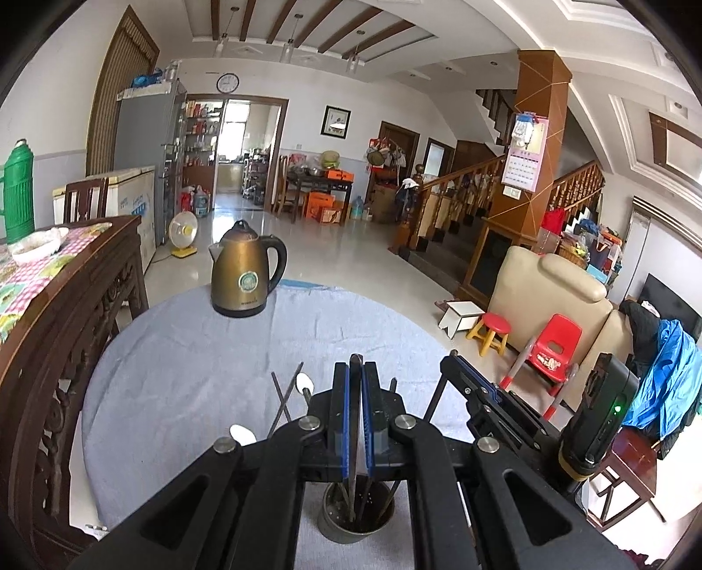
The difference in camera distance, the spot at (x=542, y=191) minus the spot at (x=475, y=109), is -1.99 m.
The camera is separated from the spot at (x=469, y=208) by 3.43 m.
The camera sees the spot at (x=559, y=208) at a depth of 2.40 m.
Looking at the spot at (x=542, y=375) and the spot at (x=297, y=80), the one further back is the spot at (x=297, y=80).
